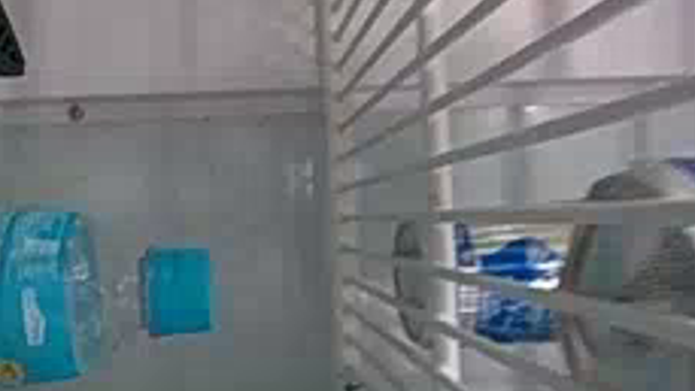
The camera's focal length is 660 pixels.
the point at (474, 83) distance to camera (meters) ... 0.175
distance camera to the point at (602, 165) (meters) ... 0.435
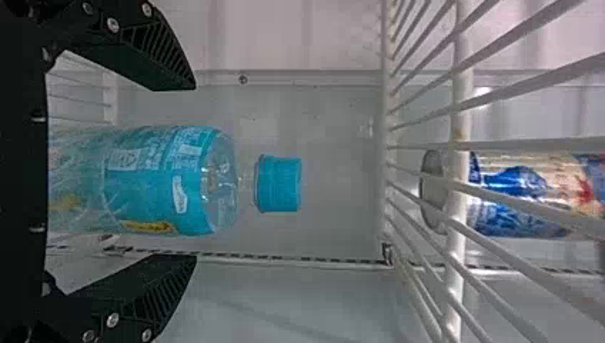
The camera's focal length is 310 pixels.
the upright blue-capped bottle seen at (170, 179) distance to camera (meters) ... 0.146
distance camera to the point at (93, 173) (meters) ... 0.152
